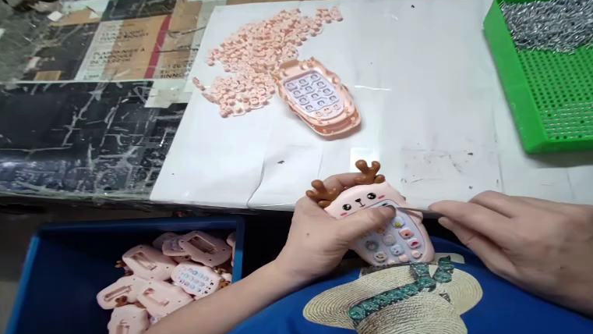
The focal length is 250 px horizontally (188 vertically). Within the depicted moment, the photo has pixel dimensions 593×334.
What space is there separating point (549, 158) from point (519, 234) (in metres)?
0.17

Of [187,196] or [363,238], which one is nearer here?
[363,238]

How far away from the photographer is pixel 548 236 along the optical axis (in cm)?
11.4

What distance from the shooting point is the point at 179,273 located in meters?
0.53

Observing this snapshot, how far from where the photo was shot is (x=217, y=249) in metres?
0.54

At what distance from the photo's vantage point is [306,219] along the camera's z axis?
0.646 ft

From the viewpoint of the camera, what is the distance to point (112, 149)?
0.37 m

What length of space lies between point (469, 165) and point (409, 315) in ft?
0.66

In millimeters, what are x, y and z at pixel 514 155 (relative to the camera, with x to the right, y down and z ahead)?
(230, -18, 234)

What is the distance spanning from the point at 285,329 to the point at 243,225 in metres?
0.30

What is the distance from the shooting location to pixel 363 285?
6.58 inches

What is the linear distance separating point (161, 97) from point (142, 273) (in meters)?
0.48

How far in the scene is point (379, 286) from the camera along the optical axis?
0.16 meters

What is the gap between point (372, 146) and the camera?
0.28m

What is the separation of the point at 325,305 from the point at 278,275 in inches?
2.03

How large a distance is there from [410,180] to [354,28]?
0.963 feet

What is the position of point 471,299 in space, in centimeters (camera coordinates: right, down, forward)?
(11.4, 11.3, 13.0)

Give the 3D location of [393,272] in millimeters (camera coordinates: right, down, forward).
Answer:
(78, 111, 174)

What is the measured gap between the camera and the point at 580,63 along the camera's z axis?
255 millimetres
